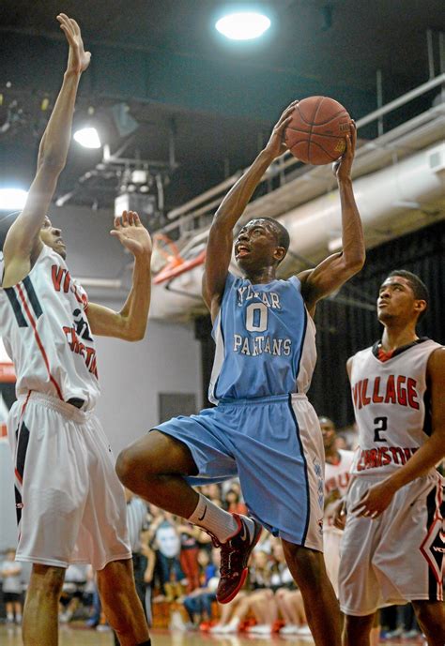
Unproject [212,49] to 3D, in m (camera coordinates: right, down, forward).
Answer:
(-0.12, -3.43, 12.41)

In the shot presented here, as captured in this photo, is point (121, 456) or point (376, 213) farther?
point (376, 213)

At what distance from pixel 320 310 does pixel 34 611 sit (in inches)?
526

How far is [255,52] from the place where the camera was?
491 inches

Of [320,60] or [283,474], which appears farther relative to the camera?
[320,60]

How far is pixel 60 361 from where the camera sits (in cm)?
463

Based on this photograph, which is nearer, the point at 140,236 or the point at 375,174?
the point at 140,236

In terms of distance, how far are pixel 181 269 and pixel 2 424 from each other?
434 centimetres

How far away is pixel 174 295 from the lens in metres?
18.7

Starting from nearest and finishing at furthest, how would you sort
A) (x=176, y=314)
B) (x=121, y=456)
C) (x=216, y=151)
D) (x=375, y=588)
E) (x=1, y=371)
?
(x=121, y=456)
(x=375, y=588)
(x=1, y=371)
(x=216, y=151)
(x=176, y=314)

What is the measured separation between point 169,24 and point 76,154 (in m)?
4.28

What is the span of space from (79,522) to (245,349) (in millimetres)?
1112

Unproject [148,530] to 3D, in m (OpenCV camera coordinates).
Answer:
(-1.17, 3.29, 15.73)

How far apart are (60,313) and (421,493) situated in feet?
6.81

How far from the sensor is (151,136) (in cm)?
1577

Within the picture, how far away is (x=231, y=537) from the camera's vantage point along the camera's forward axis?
459cm

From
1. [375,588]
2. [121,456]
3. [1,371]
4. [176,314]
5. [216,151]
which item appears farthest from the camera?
[176,314]

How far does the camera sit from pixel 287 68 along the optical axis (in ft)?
42.8

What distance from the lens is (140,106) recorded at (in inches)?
521

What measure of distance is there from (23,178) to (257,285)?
8.76 meters

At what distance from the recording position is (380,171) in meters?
13.7

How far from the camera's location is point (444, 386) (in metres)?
5.10

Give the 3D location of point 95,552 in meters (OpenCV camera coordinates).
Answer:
(-0.60, 1.08, 4.66)
